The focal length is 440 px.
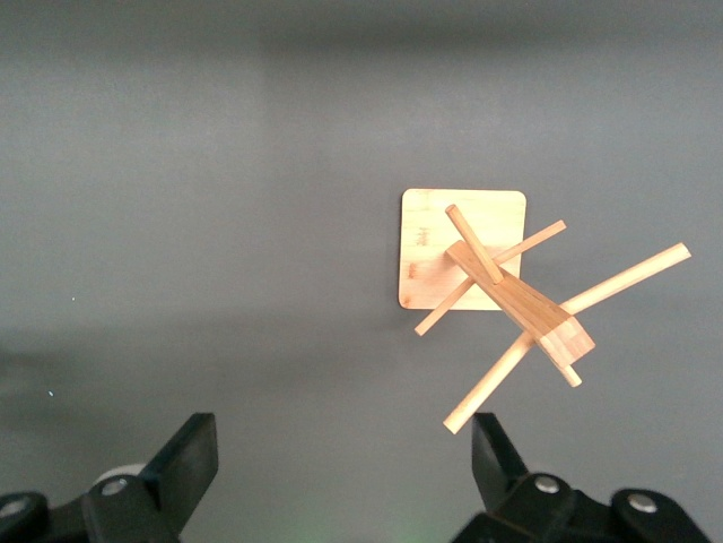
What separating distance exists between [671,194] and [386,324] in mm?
418

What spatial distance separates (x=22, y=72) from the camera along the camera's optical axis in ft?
1.796

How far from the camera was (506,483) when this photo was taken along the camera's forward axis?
0.114m

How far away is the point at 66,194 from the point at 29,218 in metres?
0.063

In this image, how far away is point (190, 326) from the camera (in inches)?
24.17

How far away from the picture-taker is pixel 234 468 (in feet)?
2.162

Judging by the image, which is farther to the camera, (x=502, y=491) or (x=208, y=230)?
(x=208, y=230)

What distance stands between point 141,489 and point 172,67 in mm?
571

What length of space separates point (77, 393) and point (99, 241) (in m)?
0.231

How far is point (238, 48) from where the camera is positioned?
0.541 m

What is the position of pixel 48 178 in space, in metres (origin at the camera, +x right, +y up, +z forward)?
(-0.419, 0.126, 0.573)

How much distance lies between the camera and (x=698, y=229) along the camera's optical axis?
1.918ft

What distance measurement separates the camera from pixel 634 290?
602 millimetres

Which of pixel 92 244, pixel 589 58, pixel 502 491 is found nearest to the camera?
pixel 502 491

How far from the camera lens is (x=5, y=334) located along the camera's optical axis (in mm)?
616

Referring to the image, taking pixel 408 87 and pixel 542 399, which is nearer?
pixel 408 87

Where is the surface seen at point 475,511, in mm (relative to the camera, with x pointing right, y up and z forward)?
(171, -370, 673)

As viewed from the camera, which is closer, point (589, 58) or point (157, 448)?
point (589, 58)

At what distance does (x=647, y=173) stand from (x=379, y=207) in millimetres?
356

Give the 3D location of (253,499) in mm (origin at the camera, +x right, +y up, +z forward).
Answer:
(-171, -349, 670)

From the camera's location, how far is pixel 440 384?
2.069ft

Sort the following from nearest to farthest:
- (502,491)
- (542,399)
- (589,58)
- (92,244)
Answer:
(502,491)
(589,58)
(92,244)
(542,399)

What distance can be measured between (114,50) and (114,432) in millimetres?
531
